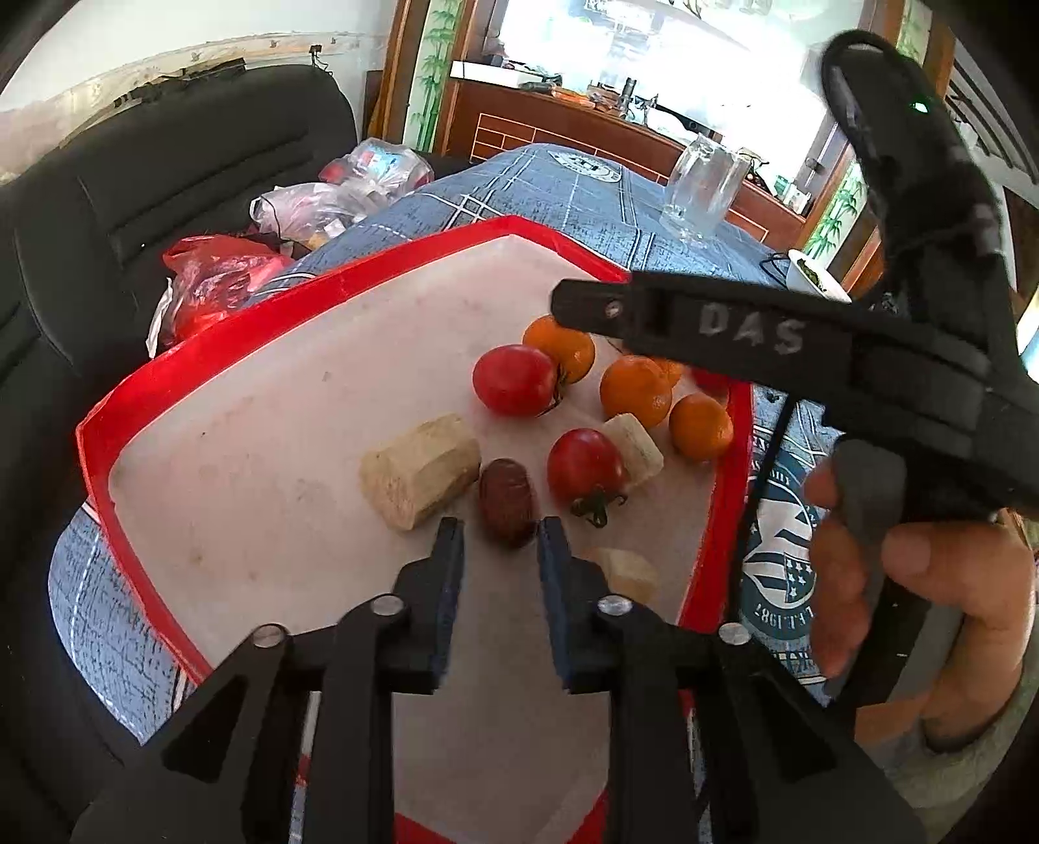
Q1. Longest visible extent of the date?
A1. Estimated 0.031 m.

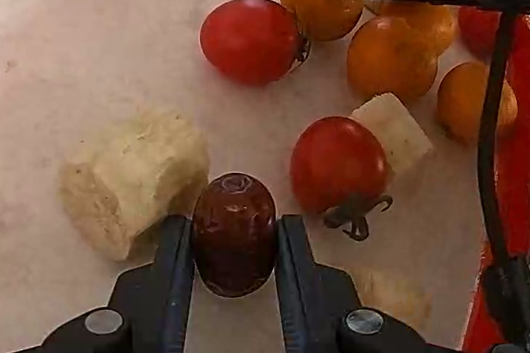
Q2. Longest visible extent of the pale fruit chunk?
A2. Estimated 0.041 m.

